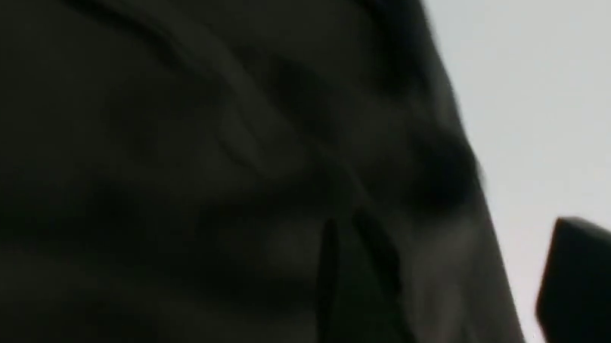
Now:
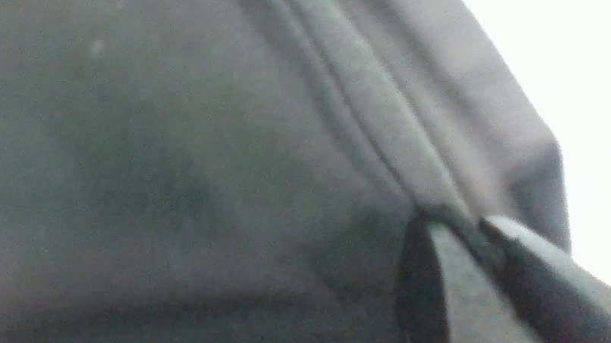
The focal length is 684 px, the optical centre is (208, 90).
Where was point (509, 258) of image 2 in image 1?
on the gripper
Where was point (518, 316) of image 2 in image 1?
on the gripper
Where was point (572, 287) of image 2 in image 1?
on the gripper
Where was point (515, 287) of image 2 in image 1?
on the gripper
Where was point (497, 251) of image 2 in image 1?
on the gripper
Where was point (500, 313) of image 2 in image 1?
on the gripper
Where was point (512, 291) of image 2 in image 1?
on the gripper
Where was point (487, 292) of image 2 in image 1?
on the gripper
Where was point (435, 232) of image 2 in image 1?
on the gripper
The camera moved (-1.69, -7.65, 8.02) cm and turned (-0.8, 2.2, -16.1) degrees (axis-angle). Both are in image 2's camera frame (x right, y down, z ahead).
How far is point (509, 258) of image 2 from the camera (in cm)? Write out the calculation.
In image 1: it moves with the camera, so can't triangulate
Depth ≈ 9.5 cm
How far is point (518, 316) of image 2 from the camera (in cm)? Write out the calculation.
In image 1: it moves with the camera, so can't triangulate
Depth ≈ 8.4 cm
